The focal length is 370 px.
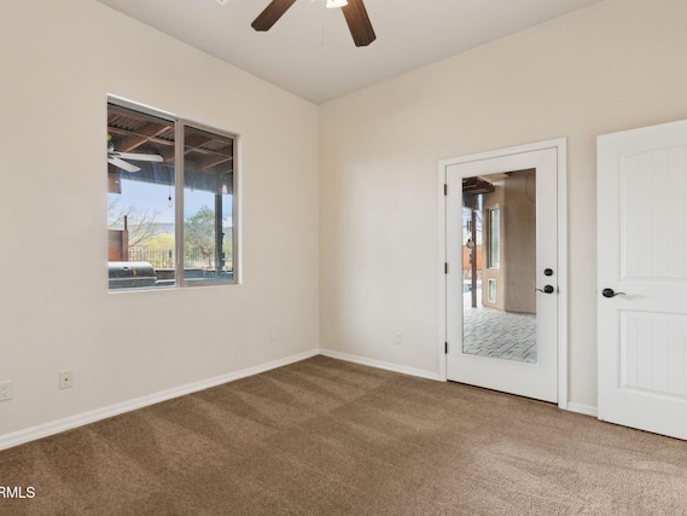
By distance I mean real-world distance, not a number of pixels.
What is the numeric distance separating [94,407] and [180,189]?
6.31ft

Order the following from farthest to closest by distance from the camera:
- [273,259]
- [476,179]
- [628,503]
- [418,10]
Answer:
[273,259], [476,179], [418,10], [628,503]

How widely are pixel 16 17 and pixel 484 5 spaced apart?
130 inches

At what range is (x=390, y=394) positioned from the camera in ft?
11.0

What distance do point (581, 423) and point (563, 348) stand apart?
0.56 metres

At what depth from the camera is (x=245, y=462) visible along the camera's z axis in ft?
7.30

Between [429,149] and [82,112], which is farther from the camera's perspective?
[429,149]

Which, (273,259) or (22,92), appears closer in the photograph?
(22,92)

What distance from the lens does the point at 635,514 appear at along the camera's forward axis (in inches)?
71.5

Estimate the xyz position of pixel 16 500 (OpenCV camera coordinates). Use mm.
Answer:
(-1656, 1228, 1851)

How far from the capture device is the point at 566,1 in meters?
2.89

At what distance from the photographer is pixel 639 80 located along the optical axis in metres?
2.76

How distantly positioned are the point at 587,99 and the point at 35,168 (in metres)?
4.07

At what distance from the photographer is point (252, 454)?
2.31 metres

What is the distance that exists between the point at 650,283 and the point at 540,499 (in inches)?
66.6

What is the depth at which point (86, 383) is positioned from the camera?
274 centimetres

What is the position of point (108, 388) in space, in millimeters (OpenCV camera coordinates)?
(-1825, 1010, 2851)

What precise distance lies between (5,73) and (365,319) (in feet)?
12.0

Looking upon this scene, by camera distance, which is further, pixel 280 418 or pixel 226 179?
pixel 226 179

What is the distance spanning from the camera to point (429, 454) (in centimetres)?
233

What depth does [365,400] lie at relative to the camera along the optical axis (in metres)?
3.21

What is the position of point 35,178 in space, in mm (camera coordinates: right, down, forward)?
(-2110, -545, 2510)

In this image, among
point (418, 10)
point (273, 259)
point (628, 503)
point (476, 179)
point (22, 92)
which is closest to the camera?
point (628, 503)
